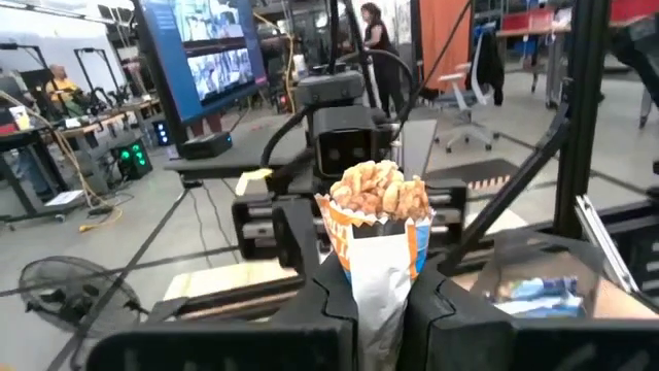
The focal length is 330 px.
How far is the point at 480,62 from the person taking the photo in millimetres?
3166

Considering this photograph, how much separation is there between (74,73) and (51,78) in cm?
77.4

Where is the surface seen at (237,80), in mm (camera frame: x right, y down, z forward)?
(-349, -397, 1223)

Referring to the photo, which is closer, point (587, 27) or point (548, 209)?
point (587, 27)

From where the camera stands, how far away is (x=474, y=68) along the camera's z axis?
316.3 cm

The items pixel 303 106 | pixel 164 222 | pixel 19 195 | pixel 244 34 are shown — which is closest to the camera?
pixel 303 106

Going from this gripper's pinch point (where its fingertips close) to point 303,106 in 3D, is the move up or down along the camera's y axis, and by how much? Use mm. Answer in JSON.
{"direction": "up", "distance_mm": 96}

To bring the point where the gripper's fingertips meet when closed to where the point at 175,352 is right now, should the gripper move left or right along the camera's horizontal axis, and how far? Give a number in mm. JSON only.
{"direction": "left", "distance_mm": 27}

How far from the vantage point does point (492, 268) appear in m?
0.515

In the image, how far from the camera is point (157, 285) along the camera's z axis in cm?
216.9

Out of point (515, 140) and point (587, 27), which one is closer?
point (587, 27)

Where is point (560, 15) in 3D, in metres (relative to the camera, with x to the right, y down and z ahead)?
(2.715, -2.054, 3.919)

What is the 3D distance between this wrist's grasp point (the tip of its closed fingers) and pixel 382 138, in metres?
0.172

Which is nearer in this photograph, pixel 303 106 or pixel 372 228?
pixel 372 228

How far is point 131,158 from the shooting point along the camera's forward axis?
441.6 cm

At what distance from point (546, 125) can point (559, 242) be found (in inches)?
146.28

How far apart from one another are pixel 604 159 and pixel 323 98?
3.305m

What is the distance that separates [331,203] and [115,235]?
11.371ft

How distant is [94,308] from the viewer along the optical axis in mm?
1546

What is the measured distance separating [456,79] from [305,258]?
11.455ft

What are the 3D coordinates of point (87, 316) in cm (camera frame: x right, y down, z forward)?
(-115.5, 60.2, 155.2)

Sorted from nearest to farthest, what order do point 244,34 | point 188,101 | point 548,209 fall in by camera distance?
point 188,101
point 244,34
point 548,209

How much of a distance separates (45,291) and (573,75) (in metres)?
2.015

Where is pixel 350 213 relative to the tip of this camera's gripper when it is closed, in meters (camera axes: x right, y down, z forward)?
(-0.006, -0.013, -0.029)

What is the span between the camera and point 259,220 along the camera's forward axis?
0.854 ft

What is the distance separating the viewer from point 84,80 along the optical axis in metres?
4.613

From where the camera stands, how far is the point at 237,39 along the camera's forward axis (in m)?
1.239
